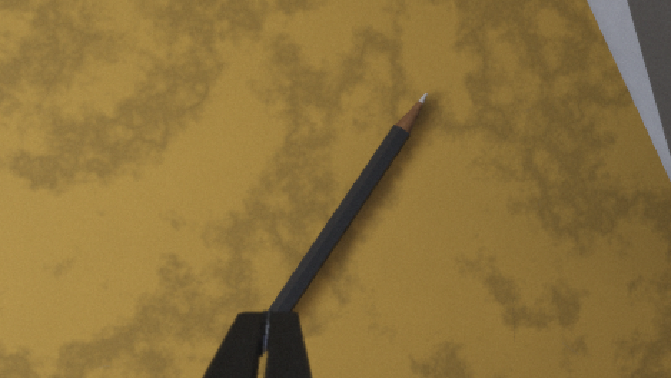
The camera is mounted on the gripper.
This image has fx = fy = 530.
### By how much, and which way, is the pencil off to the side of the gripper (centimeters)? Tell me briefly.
From here, 2.8 cm right.

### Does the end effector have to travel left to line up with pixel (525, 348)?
no

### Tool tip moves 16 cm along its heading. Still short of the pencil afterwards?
no

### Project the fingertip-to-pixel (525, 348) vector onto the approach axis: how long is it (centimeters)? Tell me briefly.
Looks like 12.4 cm.

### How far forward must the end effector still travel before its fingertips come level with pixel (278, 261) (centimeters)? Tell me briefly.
Around 11.1 cm to go.

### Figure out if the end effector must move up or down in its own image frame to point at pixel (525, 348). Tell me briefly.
Go down.

